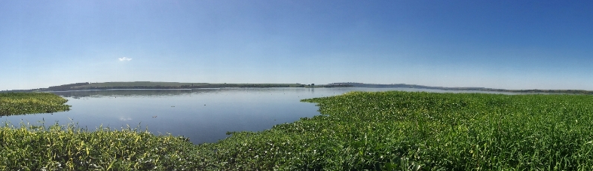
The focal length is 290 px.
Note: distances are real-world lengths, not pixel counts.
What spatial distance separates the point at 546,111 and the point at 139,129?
65.8 feet

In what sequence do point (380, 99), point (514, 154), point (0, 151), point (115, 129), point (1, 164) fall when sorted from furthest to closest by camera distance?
1. point (380, 99)
2. point (115, 129)
3. point (0, 151)
4. point (1, 164)
5. point (514, 154)

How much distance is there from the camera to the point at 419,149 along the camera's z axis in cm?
583

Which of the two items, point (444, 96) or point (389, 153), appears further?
point (444, 96)

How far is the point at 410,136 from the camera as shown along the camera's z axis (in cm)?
727

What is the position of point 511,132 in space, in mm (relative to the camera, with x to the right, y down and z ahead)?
(5351, 1159, 6723)

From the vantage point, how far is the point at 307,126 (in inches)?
584

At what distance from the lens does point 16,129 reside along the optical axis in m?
10.9

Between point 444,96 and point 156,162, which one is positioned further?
point 444,96

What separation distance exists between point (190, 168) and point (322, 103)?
933 inches

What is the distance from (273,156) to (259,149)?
2.92 feet

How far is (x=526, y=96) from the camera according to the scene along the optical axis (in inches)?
1201

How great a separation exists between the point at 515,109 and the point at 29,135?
818 inches

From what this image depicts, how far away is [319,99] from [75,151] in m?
30.0

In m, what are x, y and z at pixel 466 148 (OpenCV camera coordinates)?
(3.62, 1.35, 5.83)

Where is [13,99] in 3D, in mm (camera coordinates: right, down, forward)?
(-29783, 1518, 32295)

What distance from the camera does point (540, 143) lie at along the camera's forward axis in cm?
583

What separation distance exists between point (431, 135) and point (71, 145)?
1024cm

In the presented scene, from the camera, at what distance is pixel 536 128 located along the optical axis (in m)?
7.16

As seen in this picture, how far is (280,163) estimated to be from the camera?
8136mm

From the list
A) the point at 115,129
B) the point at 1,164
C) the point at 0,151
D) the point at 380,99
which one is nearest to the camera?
the point at 1,164

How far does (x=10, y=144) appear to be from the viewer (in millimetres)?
9041
